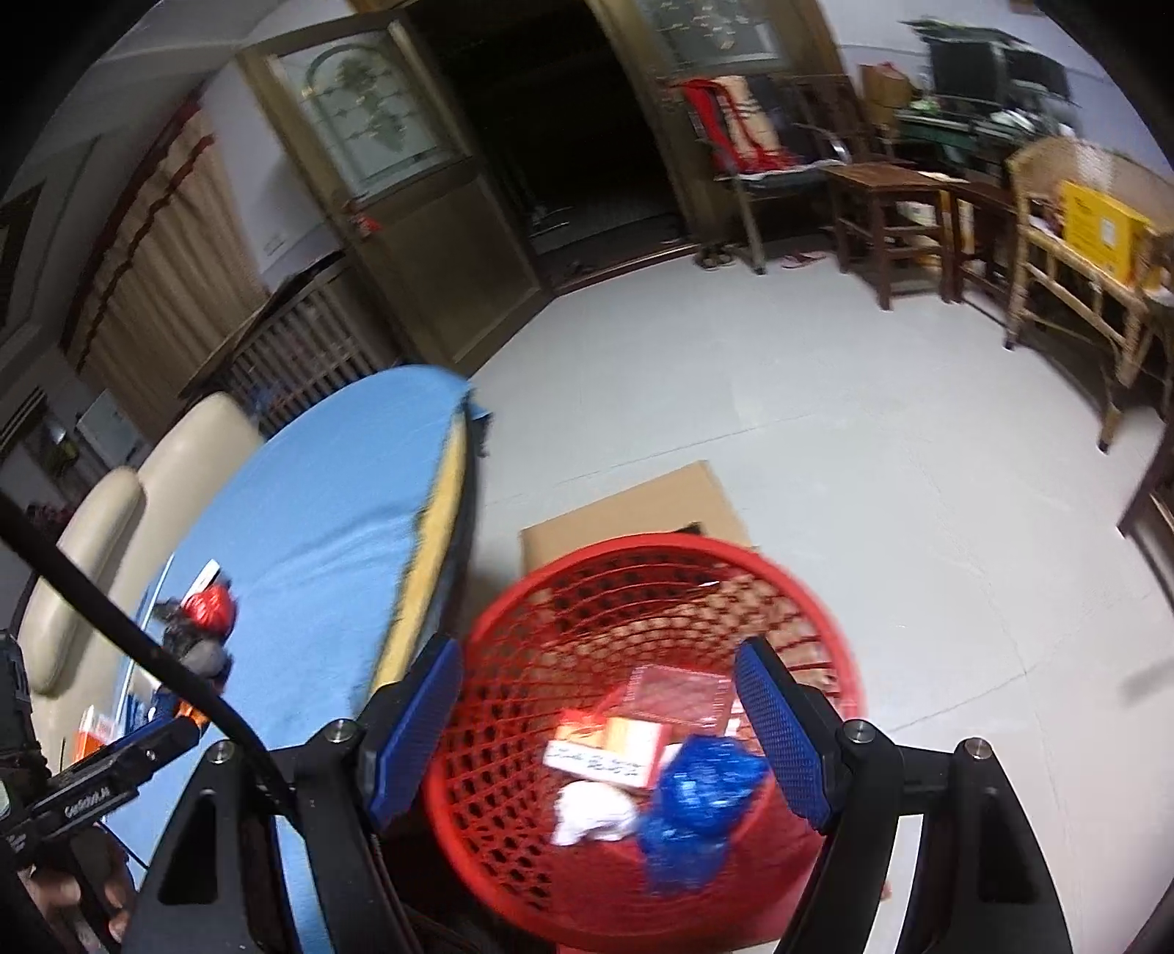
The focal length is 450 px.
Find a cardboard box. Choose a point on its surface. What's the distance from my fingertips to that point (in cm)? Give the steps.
Where the fingertips would meet: pixel (597, 642), depth ~ 12.9 cm
Cardboard box: pixel (682, 498), depth ~ 46.2 cm
Forward = object depth - fingertip depth = 46.2 - 12.9 = 33.3 cm
Right of the fingertips ~ 9.1 cm
Down from the fingertips ~ -5.6 cm
Total distance = sqrt(forward**2 + right**2 + down**2) = sqrt(33.3**2 + 9.1**2 + (-5.6)**2) = 35.0 cm
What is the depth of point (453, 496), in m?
0.309
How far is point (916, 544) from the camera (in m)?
0.755
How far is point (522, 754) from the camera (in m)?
0.284
